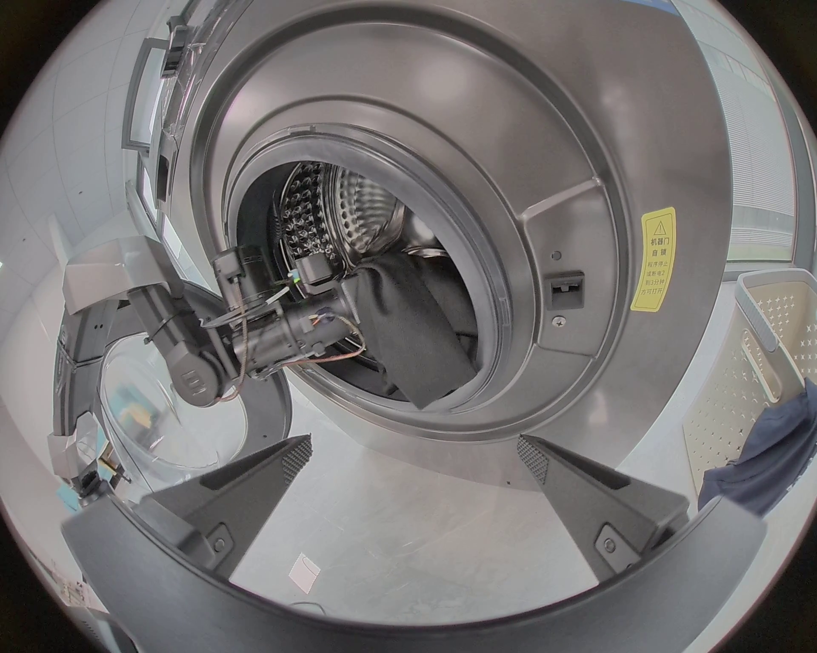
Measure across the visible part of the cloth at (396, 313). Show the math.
Physical size ≈ 12.6 cm
Opposite edges: (366, 261), (444, 395)
Size in pixels = √((444 - 366)² + (395 - 261)²) = 155 px
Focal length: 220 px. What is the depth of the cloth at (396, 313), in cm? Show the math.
Depth = focal length × physical size / size in pixels = 220 × 12.6 / 155 = 17.9 cm
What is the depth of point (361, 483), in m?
0.485
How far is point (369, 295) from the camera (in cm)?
16.5
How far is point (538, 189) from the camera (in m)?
0.081
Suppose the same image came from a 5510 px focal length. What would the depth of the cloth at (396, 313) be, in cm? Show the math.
Depth = focal length × physical size / size in pixels = 5510 × 12.6 / 155 = 447.9 cm
